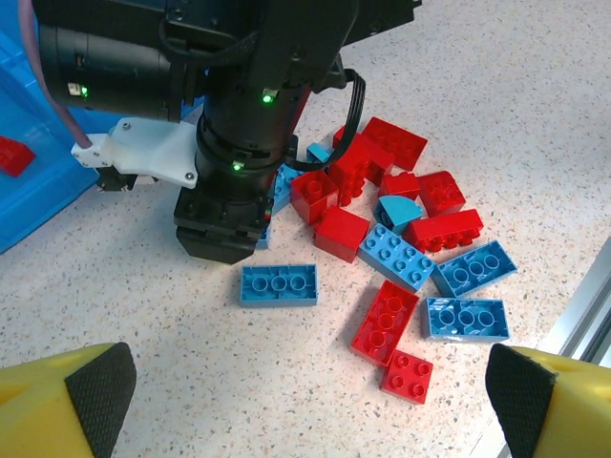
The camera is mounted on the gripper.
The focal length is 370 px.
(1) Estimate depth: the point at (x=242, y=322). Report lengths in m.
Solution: About 0.32 m
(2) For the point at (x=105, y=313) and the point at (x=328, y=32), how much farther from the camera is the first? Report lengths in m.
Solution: About 0.18 m
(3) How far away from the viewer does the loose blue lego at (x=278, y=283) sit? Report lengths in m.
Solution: About 0.32 m
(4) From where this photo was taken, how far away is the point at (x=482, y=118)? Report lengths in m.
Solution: About 0.43 m
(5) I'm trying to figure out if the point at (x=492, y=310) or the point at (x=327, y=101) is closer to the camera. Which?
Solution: The point at (x=492, y=310)
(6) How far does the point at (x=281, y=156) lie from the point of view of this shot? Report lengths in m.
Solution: About 0.24 m
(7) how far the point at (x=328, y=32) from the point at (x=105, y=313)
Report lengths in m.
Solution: About 0.30 m
